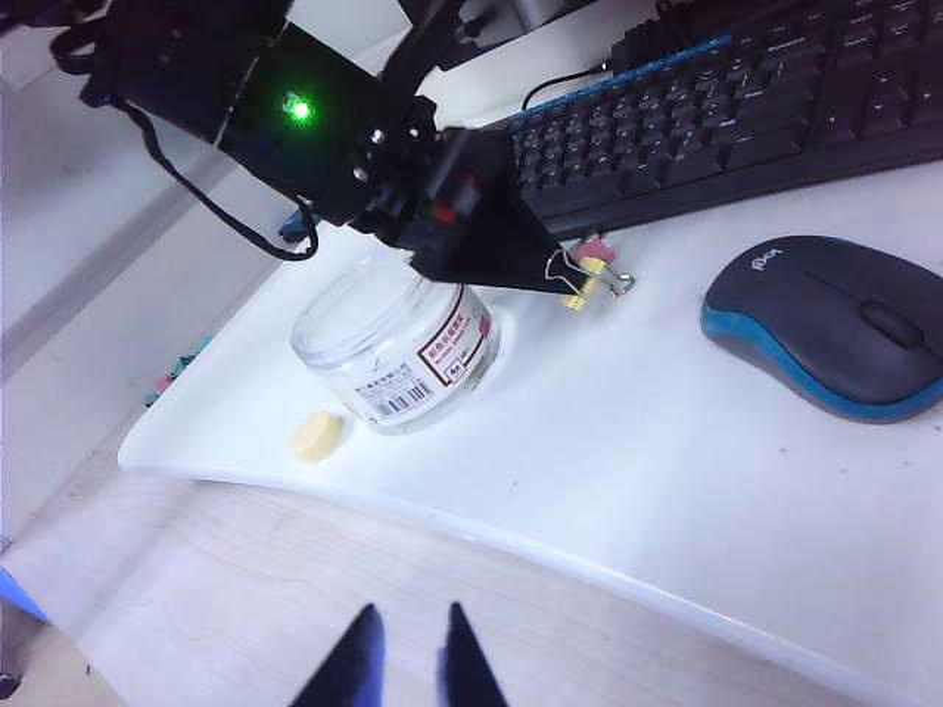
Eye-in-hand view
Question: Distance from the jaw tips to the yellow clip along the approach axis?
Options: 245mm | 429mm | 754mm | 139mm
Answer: 245mm

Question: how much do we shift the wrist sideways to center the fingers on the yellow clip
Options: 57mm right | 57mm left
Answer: 57mm right

